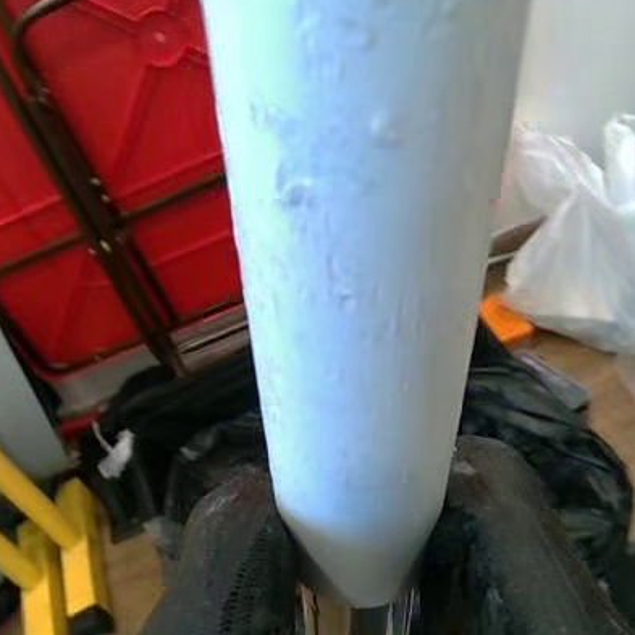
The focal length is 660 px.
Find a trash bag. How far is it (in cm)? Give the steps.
Location: (592, 278)
Endpoints: (578, 149), (601, 350)
Size in pixels = sqrt((601 - 578)^2 + (350 - 149)^2) = 202 px
Real size ≈ 30.4 cm
Depth = focal length * real size / size in pixels = 660 * 30.4 / 202 = 99.3 cm
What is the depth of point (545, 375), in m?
0.979
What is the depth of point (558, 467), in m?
0.691
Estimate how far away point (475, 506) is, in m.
0.071
